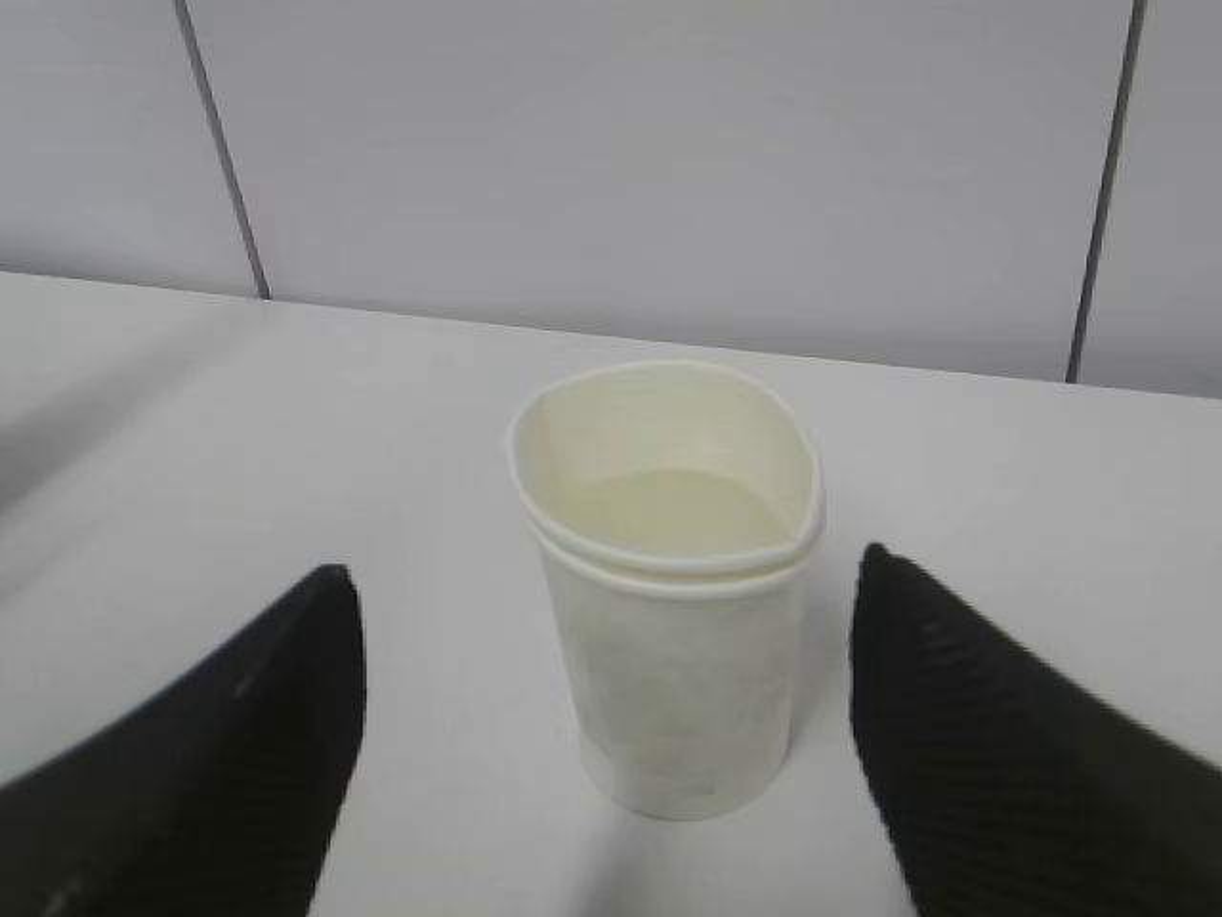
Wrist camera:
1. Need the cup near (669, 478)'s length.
About 10.6 cm
